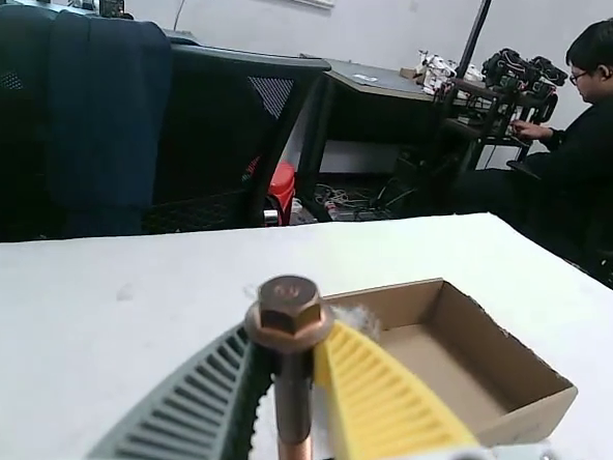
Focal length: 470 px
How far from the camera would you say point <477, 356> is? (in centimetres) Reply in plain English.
Seen from the camera, point <477, 356> lies at a depth of 52.5 centimeters.

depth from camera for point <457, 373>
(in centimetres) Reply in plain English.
Relative to the camera, point <457, 373> sits at a depth of 52.0 centimeters.

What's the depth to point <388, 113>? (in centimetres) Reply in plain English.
Point <388, 113> lies at roughly 256.2 centimeters from the camera.

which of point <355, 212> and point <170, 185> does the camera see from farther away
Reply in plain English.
Of point <355, 212> and point <170, 185>, the one sitting further away is point <355, 212>.

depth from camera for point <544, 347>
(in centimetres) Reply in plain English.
The camera sees point <544, 347> at a depth of 63.0 centimeters.

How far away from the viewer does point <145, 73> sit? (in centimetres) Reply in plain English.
From the lens, point <145, 73> is about 61.4 centimeters away.

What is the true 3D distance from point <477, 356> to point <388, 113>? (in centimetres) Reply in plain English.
distance from point <477, 356> to point <388, 113> is roughly 219.8 centimeters

